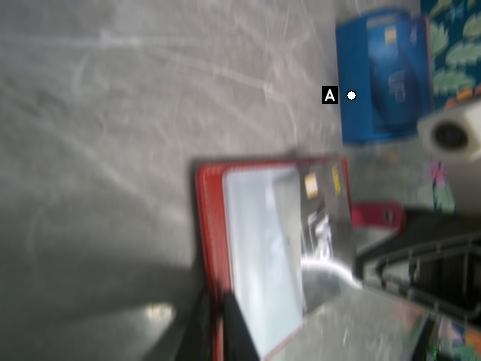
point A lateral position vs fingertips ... 13 centimetres to the right.
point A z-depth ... 19 centimetres.
